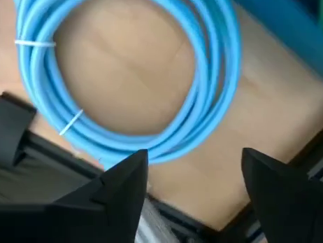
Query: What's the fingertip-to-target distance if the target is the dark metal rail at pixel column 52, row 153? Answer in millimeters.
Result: 130
